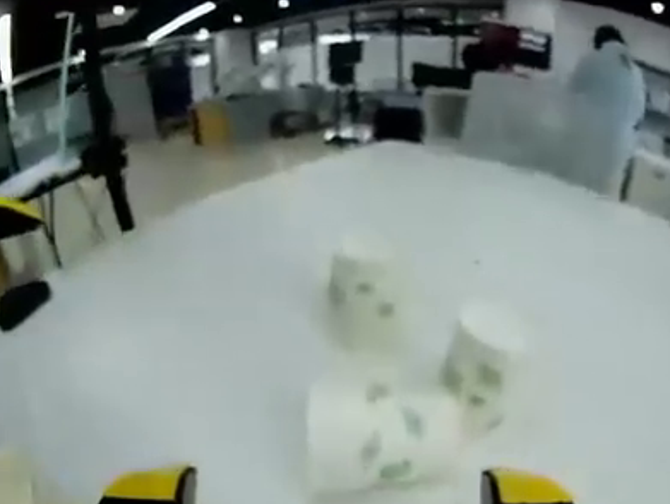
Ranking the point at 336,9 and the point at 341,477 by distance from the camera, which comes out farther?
point at 336,9
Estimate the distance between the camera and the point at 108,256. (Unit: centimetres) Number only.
48.3
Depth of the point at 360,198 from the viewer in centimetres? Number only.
62.3
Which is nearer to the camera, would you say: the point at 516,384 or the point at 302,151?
point at 516,384
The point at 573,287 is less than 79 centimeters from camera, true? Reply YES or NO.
YES.
